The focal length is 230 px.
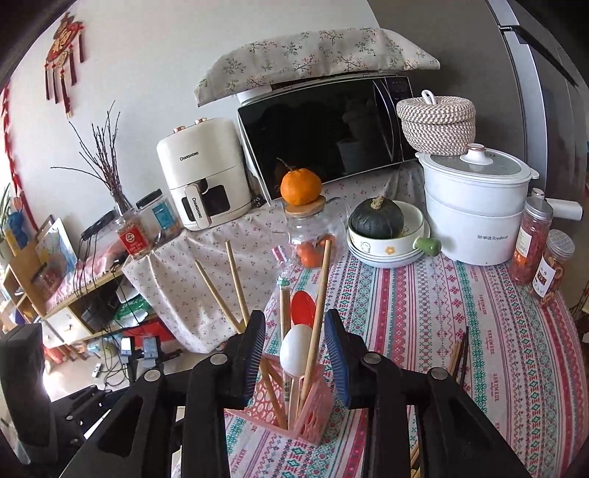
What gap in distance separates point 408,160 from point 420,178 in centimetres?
10.2

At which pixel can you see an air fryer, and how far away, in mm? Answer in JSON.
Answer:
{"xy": [203, 177], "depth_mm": 516}

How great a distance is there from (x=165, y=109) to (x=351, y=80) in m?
0.642

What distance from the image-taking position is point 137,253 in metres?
0.581

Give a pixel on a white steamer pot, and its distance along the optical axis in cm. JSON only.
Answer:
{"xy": [475, 209], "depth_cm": 26.2}

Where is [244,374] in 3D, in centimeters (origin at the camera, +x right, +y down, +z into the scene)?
(-1.9, 4.2, 7.4)

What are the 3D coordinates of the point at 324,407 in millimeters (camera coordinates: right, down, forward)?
(31, 162, 207)

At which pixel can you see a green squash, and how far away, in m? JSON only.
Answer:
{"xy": [377, 221], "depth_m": 0.372}

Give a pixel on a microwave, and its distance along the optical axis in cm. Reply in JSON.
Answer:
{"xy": [324, 136], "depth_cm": 47.1}

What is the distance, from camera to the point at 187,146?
1.544 feet

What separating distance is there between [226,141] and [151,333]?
32.29 inches

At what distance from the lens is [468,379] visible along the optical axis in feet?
0.633

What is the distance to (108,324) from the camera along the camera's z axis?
0.708m

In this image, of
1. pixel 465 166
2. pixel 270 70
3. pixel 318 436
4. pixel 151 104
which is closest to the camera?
pixel 318 436

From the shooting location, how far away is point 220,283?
66.6 centimetres

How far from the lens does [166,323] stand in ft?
2.282

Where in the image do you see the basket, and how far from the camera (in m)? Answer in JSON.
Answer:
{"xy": [291, 408], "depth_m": 0.194}

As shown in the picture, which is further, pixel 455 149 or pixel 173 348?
pixel 173 348

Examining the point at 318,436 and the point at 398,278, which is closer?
the point at 318,436

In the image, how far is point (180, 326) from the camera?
675 millimetres

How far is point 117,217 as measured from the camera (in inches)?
29.96

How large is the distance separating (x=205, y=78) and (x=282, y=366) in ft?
1.643

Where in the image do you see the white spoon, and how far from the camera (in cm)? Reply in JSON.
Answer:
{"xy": [296, 351], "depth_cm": 17.9}
